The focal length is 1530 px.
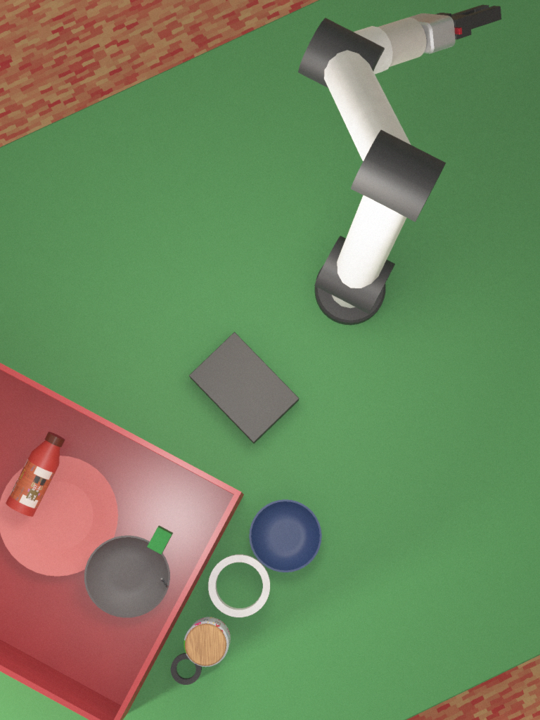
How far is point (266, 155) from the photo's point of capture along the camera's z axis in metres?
2.567

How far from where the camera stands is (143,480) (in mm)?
2508

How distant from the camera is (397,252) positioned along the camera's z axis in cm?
255.0

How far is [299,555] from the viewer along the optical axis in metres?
2.488

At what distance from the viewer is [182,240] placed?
2553 millimetres

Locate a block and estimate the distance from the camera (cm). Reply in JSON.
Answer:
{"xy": [159, 539], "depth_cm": 241.9}

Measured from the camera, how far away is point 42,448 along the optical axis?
245.2 centimetres

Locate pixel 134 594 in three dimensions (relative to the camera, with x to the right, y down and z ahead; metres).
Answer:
(-0.220, 0.380, 2.486)

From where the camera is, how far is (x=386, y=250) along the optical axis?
2200 millimetres

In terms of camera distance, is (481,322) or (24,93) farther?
(24,93)

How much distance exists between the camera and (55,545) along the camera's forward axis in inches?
98.15

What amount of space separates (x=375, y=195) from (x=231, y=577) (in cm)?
78.0

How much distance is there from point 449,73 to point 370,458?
66.3 centimetres

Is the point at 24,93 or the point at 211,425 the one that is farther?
the point at 24,93

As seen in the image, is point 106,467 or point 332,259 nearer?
point 332,259

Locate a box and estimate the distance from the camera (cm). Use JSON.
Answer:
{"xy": [244, 387], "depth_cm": 247.6}

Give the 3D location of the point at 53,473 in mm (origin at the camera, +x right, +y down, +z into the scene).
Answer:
(-347, 182, 2462)

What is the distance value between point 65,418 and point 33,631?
349 mm

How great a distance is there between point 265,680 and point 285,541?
0.225 meters
